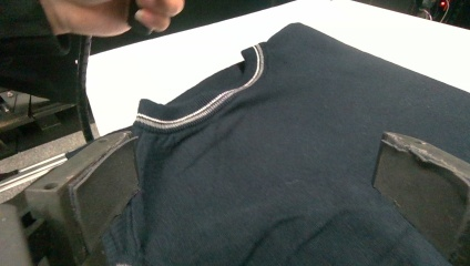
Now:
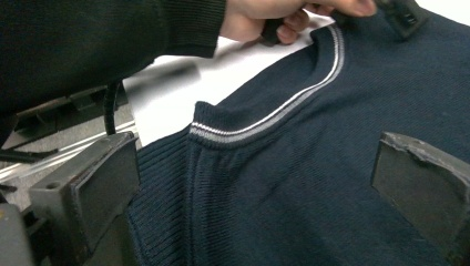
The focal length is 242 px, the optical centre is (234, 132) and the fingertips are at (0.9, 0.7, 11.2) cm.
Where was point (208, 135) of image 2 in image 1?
[149, 122]
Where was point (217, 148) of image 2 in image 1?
[155, 131]
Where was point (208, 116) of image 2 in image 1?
[149, 109]
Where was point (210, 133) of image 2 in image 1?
[150, 121]
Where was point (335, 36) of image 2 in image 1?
[257, 53]
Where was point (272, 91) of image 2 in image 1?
[203, 93]
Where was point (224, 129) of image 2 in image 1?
[162, 119]
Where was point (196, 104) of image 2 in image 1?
[140, 101]
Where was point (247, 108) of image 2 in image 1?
[182, 105]
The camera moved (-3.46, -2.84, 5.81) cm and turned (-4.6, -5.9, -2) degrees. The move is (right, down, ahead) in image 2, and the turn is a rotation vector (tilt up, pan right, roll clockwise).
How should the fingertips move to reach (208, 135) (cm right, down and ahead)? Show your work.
Match in image 1: (149, 122)
Lens distortion: small
Corrected for the turn = (149, 122) rotated by (4.6, 5.9, 2) degrees = (176, 101)
Shift in y = 101 - 135 = -34 px
Pixels from centre = 101 - 132 = -31 px
Depth = (focal length * move down - pixels from centre * move ahead) / shift = (242 * (-2.84) - (-31) * 5.81) / (-34) = (-687.28 - (-180.11)) / (-34) = -507.17 / (-34) = 14.9 cm
Right of the camera = (x - centre x) * depth / focal length = (208 - 234) * 14.9 / 242 = -1.6 cm
Down from the camera = (y - centre y) * depth / focal length = (135 - 132) * 14.9 / 242 = 0.2 cm
From the fingertips = (right, down, depth) - fingertips = (-1.6, 0.2, 14.9) - (0.9, 0.7, 11.2) = (-2.5, -0.5, 3.7) cm
Between the fingers? no
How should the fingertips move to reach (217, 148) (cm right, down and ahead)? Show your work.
Match in image 1: (155, 131)
Lens distortion: small
Corrected for the turn = (155, 131) rotated by (4.6, 5.9, 2) degrees = (182, 110)
Shift in y = 110 - 148 = -38 px
Pixels from centre = 110 - 132 = -22 px
Depth = (focal length * move down - pixels from centre * move ahead) / shift = (242 * (-2.84) - (-22) * 5.81) / (-38) = (-687.28 - (-127.82)) / (-38) = -559.46 / (-38) = 14.7 cm
Right of the camera = (x - centre x) * depth / focal length = (217 - 234) * 14.7 / 242 = -1.0 cm
Down from the camera = (y - centre y) * depth / focal length = (148 - 132) * 14.7 / 242 = 1.0 cm
From the fingertips = (right, down, depth) - fingertips = (-1.0, 1.0, 14.7) - (0.9, 0.7, 11.2) = (-1.9, 0.3, 3.5) cm
Between the fingers? no
